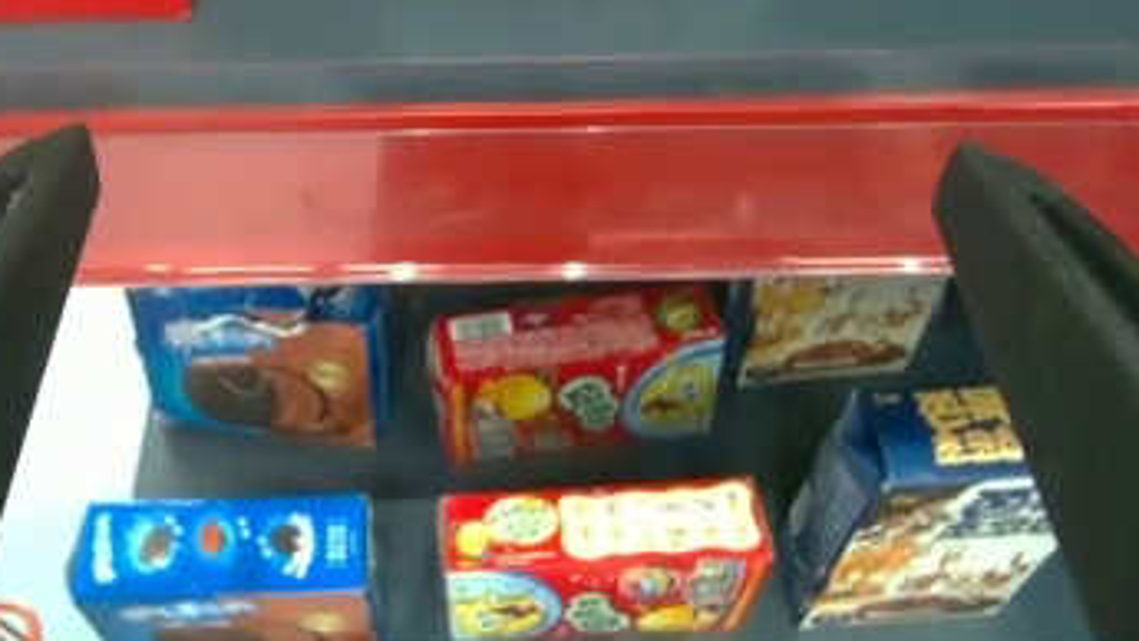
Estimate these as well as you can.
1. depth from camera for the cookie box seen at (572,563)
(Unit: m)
about 0.49 meters
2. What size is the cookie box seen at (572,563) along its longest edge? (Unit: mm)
about 148 millimeters
